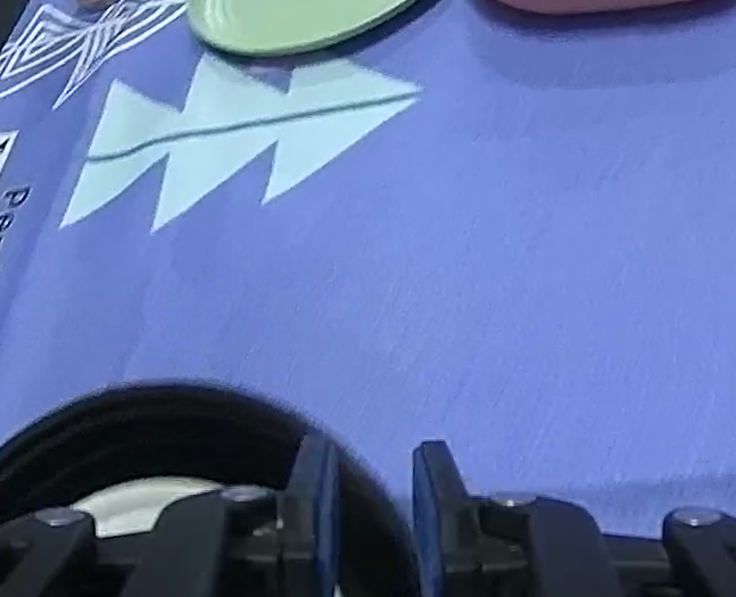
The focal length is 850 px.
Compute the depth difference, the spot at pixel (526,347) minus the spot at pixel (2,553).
The offset in depth of the spot at pixel (526,347) relative to the spot at pixel (2,553) is 16.5 cm.
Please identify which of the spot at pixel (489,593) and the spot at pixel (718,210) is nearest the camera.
In the depth comparison of the spot at pixel (489,593) and the spot at pixel (718,210), the closer one is the spot at pixel (489,593).
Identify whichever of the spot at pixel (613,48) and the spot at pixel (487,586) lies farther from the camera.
In this photo, of the spot at pixel (613,48) and the spot at pixel (487,586), the more distant one is the spot at pixel (613,48).
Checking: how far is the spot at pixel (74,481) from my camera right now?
The picture puts the spot at pixel (74,481) at a depth of 20.2 cm.
